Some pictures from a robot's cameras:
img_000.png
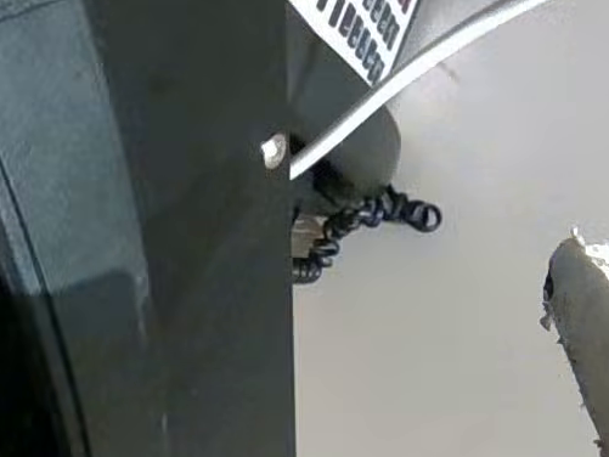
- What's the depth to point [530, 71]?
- about 489 mm
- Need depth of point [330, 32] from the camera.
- about 357 mm
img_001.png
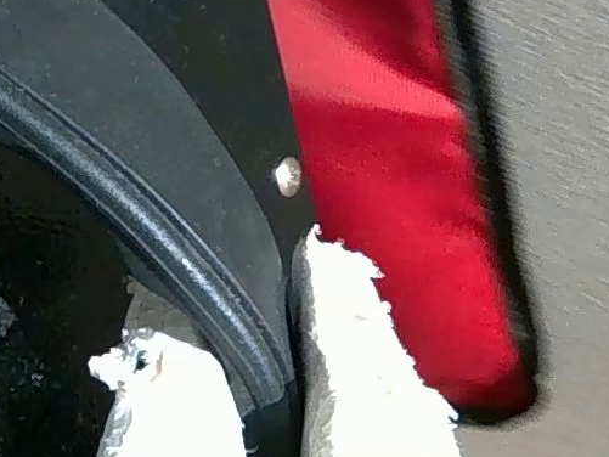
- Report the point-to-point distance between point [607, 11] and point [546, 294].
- about 102 mm
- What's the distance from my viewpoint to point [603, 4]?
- about 227 mm
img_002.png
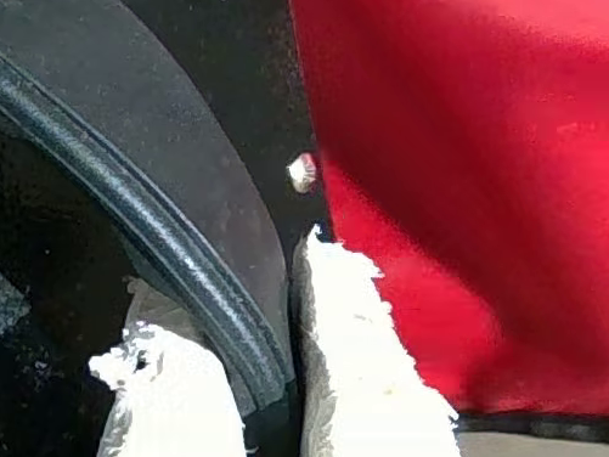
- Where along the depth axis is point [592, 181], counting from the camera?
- about 251 mm
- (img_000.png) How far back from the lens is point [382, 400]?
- about 468 mm
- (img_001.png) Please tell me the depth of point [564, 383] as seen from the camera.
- about 311 mm
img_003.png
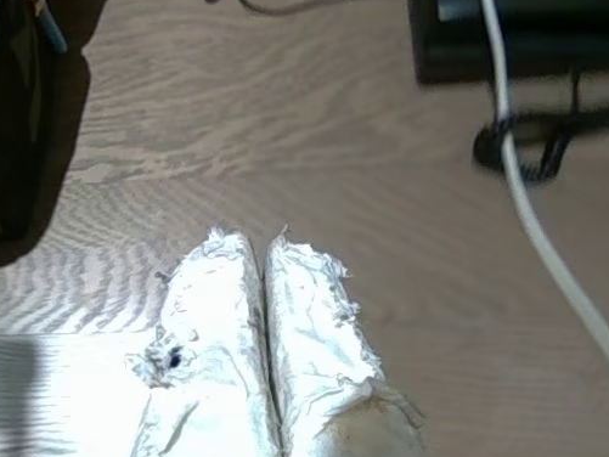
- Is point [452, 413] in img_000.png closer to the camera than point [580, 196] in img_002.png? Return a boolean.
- false
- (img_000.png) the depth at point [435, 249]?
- about 482 mm
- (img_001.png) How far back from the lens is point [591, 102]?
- about 244 mm
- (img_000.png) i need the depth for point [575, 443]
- about 420 mm
